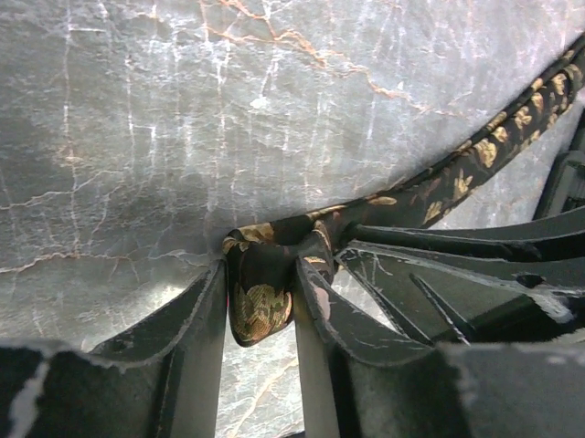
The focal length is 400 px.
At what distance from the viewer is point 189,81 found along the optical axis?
0.426 ft

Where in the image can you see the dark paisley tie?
(460, 172)

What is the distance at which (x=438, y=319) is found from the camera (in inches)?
7.49

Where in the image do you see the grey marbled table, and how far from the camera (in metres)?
[98,137], 0.113 metres

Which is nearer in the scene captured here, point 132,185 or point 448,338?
point 132,185

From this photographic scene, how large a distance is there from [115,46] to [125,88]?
0.012 metres

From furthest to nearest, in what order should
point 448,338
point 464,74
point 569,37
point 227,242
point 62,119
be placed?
point 569,37
point 464,74
point 448,338
point 227,242
point 62,119

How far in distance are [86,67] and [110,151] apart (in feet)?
0.079

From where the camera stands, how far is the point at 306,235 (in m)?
0.176

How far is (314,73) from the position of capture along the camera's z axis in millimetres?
172

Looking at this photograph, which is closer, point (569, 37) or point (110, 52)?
point (110, 52)

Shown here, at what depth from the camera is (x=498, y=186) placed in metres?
0.396

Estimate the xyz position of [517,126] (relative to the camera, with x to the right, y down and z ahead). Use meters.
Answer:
(0.190, -0.078, 0.346)

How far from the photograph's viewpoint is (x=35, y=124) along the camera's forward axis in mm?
100

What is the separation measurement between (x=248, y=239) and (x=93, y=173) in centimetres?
6.2

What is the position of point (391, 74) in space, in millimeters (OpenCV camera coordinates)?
(52, -77, 215)

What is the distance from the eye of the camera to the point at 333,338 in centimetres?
7.8

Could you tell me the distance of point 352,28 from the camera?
0.182m

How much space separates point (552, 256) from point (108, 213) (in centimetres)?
18.6
